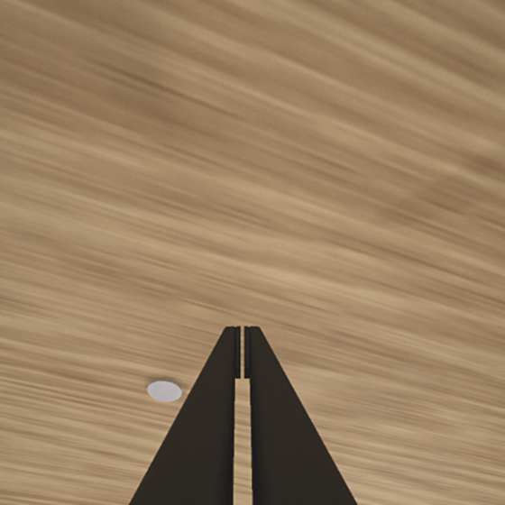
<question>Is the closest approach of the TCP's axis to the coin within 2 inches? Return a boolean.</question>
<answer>false</answer>
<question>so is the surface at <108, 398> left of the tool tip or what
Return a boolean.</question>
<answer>true</answer>
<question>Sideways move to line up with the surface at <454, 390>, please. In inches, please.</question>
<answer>4.9 inches to the right</answer>
